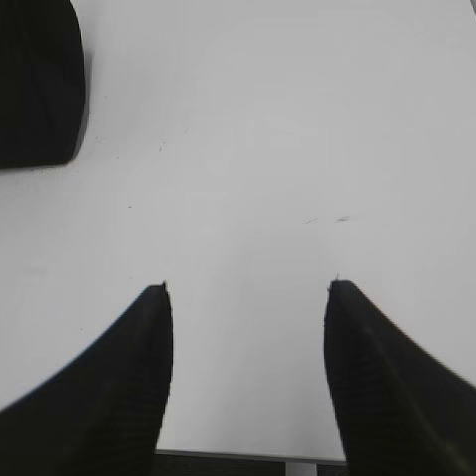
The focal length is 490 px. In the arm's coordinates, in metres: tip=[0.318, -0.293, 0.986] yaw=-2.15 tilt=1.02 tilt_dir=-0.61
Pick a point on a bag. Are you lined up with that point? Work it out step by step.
Bag: at (5, 80)
Spot straight below the gripper: (228, 462)
Gap right in the picture: about -0.159 m
Gap up in the picture: about 0.225 m
Picture right, in the arm's axes = (cos(yaw), sin(yaw)) = (cos(-2.15), sin(-2.15)) = (-0.547, -0.837)
Picture up, in the arm's axes = (-sin(yaw), cos(yaw)) = (0.837, -0.547)
Move = gap right * picture right + gap up * picture up = -0.159 * (-0.547, -0.837) + 0.225 * (0.837, -0.547) = (0.275, 0.010) m
Goal = tip + move = (0.318, -0.293) + (0.275, 0.010) = (0.593, -0.283) m
Length of the move = sqrt(0.275^2 + 0.010^2) = 0.275 m
Lined up (within 0.02 m)? 0.275 >= 0.02, so no
